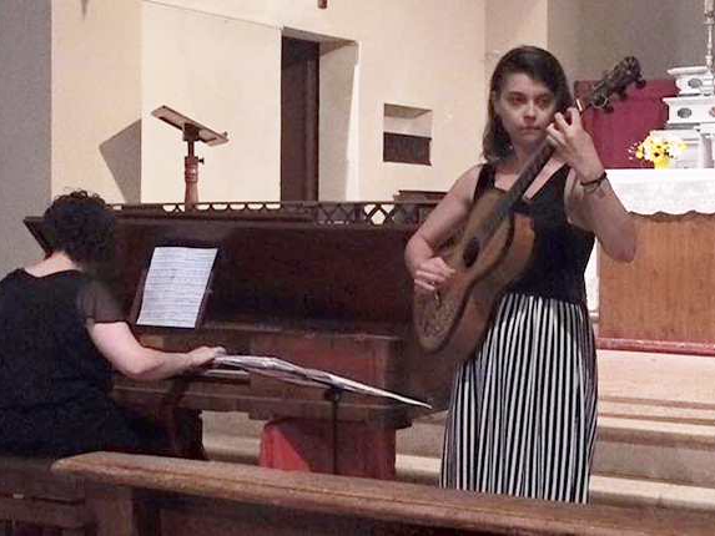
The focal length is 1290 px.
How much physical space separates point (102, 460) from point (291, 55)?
6.94 meters

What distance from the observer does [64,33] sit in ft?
21.5

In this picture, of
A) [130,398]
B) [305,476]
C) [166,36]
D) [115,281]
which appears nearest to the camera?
[305,476]

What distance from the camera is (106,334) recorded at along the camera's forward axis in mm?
3553

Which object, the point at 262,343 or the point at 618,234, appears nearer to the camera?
the point at 618,234

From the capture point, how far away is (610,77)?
9.13 feet

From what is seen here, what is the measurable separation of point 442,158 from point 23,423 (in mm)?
6831

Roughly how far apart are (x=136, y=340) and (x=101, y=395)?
7.5 inches

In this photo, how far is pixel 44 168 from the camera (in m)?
6.50

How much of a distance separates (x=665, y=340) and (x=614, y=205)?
14.7 feet

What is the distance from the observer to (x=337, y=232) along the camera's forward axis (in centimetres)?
429

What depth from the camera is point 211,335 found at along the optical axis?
4.14 metres

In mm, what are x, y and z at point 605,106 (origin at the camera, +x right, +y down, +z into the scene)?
(532, -346, 2753)

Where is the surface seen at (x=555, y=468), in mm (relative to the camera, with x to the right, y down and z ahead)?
(415, 419, 2690)

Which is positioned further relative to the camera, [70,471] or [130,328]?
[130,328]

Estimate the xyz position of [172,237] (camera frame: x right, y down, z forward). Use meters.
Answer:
(-0.61, -0.10, 4.25)

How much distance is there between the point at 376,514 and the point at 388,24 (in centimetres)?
771

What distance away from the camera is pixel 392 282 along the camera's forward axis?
13.9 ft

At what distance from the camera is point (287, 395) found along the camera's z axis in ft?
11.4

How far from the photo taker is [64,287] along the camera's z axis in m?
3.60

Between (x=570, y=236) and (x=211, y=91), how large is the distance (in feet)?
17.6

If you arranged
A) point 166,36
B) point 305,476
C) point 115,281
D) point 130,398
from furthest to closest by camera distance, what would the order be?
point 166,36 → point 115,281 → point 130,398 → point 305,476
